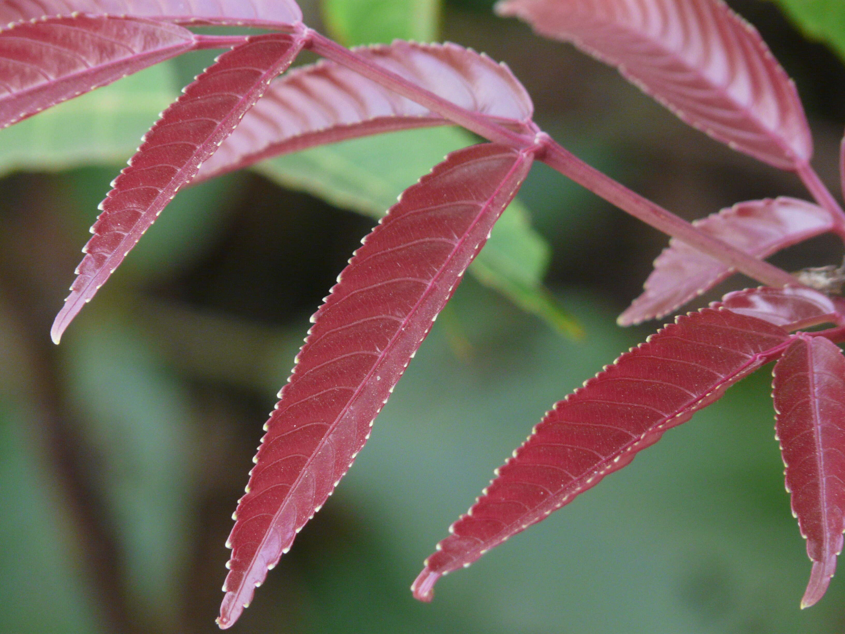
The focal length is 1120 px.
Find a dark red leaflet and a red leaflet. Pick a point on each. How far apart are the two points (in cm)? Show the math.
Dark red leaflet: at (607, 428), depth ~ 14.4 cm
Red leaflet: at (363, 350), depth ~ 14.4 cm
Offset across the image ~ 3.3 cm
Depth offset = 14.4 - 14.4 = 0.0 cm
Total distance = sqrt(offset across the image**2 + depth offset**2) = sqrt(3.3**2 + 0.0**2) = 3.3 cm
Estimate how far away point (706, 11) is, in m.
0.201
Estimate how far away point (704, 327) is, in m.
0.147
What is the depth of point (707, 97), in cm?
19.9
